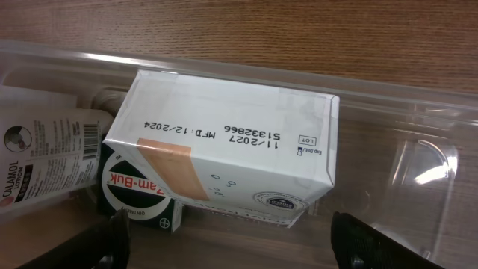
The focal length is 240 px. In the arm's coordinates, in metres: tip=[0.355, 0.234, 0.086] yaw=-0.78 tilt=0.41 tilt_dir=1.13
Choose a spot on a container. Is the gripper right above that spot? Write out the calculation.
Container: pixel (407, 155)
Going straight down, the gripper lands at: (255, 173)
Gap right in the image ≈ 0.110 m
Gap up in the image ≈ 0.016 m
Image right, in the arm's axes = (cos(yaw), sin(yaw)) = (cos(-0.78), sin(-0.78)) = (0.711, -0.703)
Image up, in the arm's axes = (-sin(yaw), cos(yaw)) = (0.703, 0.711)
Move = gap right × image right + gap up × image up = 0.110 × (0.711, -0.703) + 0.016 × (0.703, 0.711) = (0.089, -0.066) m
Target = tip + move = (0.355, 0.234) + (0.089, -0.066) = (0.444, 0.168) m
Distance to move = √(0.089² + (-0.066)²) = 0.111 m
Lined up (within 0.02 m)? 0.111 ≥ 0.02, so no
